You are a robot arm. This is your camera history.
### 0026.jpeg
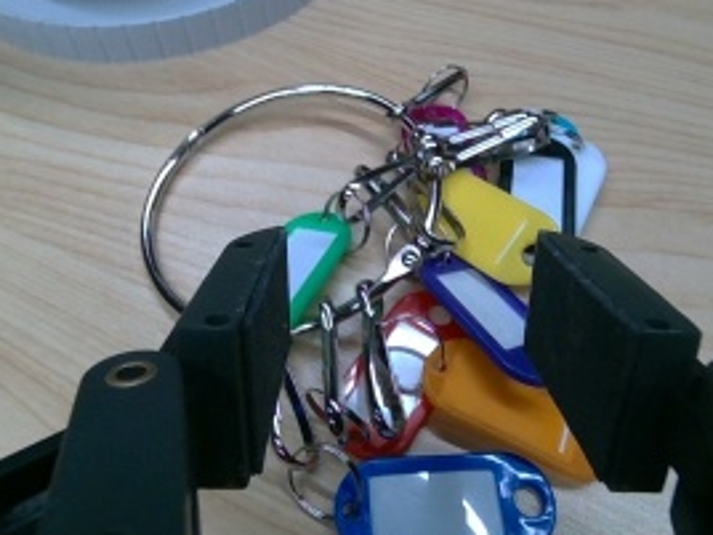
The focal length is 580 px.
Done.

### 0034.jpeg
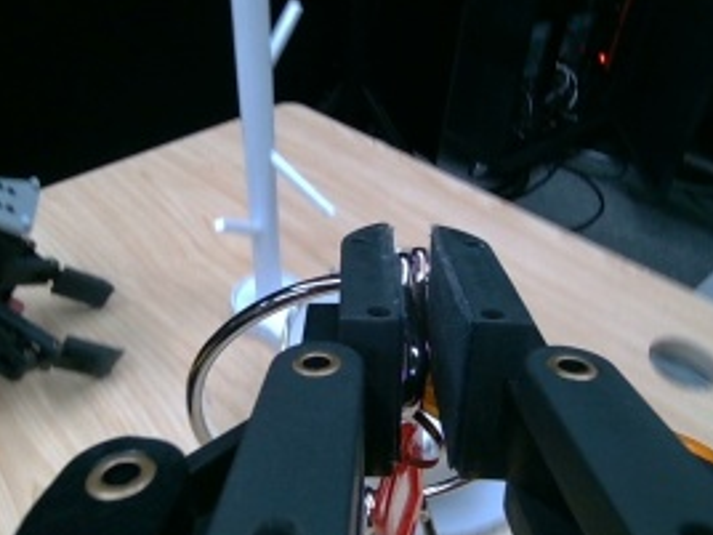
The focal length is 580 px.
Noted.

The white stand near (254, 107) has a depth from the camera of 34 cm.
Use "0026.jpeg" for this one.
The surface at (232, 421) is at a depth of 8 cm.
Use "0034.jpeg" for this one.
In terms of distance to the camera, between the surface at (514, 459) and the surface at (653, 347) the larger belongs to the surface at (653, 347).
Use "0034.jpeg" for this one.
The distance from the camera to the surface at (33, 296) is 46 cm.
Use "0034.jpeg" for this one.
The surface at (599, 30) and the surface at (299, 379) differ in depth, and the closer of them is the surface at (299, 379).
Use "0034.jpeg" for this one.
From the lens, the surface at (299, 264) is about 50 cm away.
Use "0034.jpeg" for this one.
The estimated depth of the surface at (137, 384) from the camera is 40 cm.
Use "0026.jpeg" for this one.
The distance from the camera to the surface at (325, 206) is 17 cm.
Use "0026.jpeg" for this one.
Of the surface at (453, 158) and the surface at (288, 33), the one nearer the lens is the surface at (453, 158).
